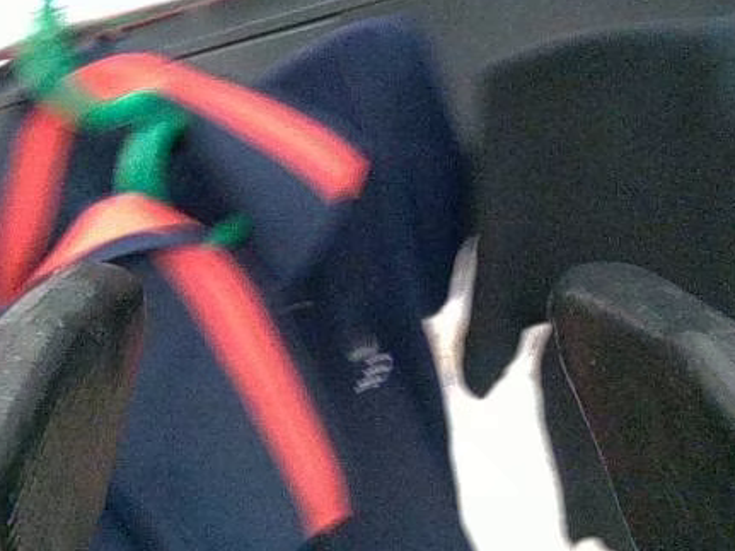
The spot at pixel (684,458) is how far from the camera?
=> Roughly 7.5 centimeters.
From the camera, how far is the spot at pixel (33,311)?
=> Roughly 7.4 centimeters.
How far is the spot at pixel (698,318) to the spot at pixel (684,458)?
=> Roughly 1.5 centimeters.
